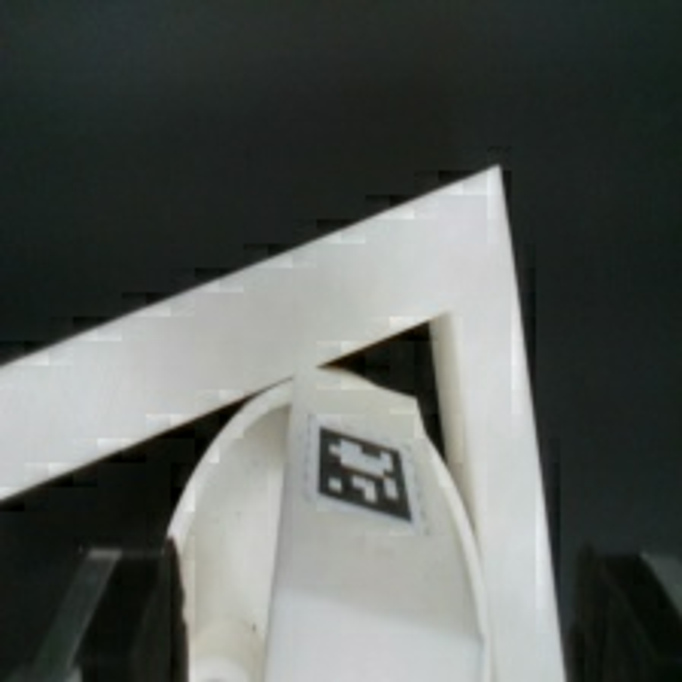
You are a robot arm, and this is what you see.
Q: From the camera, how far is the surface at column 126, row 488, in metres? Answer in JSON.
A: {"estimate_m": 0.166}
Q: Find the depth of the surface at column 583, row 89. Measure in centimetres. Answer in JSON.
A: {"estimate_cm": 17.6}
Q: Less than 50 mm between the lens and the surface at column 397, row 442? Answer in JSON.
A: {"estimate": false}
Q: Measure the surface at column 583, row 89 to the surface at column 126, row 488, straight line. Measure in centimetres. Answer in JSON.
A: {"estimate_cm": 18.1}
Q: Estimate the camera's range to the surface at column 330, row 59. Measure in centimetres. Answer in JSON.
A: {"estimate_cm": 16.9}
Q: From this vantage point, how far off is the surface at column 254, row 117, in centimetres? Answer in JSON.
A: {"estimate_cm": 16.8}
